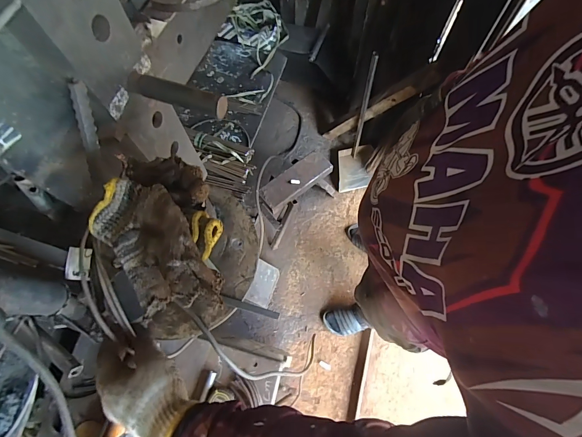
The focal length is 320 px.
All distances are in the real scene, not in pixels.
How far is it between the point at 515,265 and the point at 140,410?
0.376 meters

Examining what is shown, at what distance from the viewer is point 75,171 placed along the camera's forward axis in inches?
21.64

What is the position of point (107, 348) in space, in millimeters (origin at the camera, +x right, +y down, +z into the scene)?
(-229, 162, 398)

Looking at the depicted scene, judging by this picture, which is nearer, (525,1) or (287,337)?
(525,1)

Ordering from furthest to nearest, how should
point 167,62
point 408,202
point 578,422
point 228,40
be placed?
point 228,40 → point 167,62 → point 408,202 → point 578,422

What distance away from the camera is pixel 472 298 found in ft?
0.617

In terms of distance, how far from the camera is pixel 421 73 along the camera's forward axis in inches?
41.92

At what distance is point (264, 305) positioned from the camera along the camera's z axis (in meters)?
1.168

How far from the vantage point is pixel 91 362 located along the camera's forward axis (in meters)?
0.769

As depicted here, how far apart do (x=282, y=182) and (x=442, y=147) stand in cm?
84.9

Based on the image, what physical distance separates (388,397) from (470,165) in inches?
46.19

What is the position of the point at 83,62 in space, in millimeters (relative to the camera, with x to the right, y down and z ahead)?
(-274, -204, 420)

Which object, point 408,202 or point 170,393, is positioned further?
point 170,393

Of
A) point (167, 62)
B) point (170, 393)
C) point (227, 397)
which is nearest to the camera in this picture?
point (170, 393)

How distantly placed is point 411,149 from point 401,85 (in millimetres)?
900

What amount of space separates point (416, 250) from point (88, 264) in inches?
19.62

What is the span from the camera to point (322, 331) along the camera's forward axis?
1235mm

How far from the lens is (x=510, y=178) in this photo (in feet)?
0.627

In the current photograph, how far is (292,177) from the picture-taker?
1146 millimetres

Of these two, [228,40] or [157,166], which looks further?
[228,40]

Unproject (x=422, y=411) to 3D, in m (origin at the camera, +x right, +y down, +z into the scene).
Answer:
(0.474, 0.693, 1.146)

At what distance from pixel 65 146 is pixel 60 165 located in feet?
0.105

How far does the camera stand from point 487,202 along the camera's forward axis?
207mm
